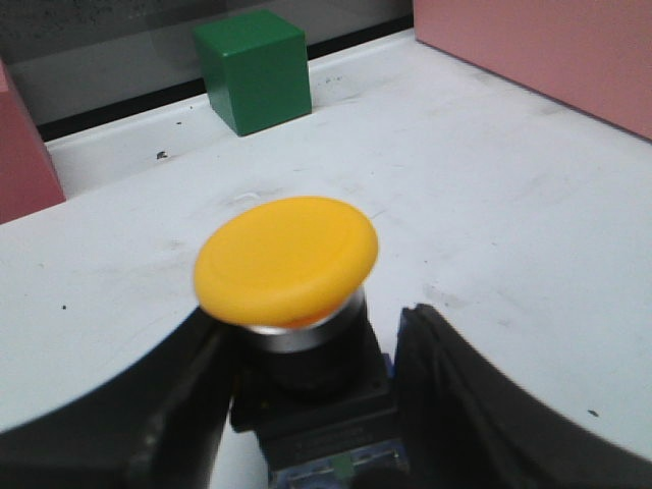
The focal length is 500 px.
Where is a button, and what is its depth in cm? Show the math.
Location: (286, 262)
Edge pixels: (197, 262), (374, 262)
Size in pixels = 374 − 197 = 177 px
Physical size ≈ 3.7 cm
Depth = focal length × physical size / size in pixels = 500 × 3.7 / 177 = 10.5 cm
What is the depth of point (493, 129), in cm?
27.5
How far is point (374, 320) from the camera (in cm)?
18.0
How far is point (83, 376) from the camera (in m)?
0.170
